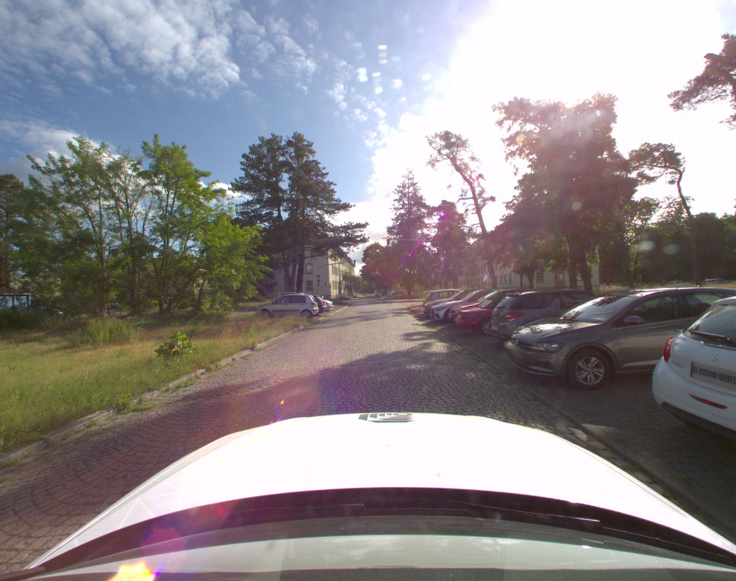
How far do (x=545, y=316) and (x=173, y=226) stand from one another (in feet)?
58.7

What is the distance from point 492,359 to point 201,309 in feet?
53.7

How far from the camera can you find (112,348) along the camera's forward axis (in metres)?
10.3

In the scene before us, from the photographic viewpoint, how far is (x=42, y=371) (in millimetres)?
6971

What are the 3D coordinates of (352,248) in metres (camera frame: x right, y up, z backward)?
(-1.96, 5.32, -41.80)

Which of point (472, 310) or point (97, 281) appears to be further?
point (97, 281)

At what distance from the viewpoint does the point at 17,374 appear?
693cm

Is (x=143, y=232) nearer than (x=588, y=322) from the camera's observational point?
No

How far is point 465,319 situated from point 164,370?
8.21m

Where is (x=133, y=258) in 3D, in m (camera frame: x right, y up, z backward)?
(-13.22, 1.79, -19.17)

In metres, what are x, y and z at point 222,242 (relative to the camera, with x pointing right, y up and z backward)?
(-7.95, 2.61, -18.41)

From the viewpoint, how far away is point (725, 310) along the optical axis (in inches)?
120

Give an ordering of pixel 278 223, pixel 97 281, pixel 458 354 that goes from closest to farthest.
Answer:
pixel 458 354 < pixel 97 281 < pixel 278 223

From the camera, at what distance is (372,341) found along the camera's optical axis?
9.76 meters

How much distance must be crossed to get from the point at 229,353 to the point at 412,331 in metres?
6.18

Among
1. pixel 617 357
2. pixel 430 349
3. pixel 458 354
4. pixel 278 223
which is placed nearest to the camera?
pixel 617 357

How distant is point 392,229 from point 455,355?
192ft

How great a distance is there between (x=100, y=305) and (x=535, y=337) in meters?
19.2

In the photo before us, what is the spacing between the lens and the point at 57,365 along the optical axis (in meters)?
7.87

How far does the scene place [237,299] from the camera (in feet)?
59.0

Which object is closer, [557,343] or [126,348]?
[557,343]

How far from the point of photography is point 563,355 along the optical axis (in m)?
4.84

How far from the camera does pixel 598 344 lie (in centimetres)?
480
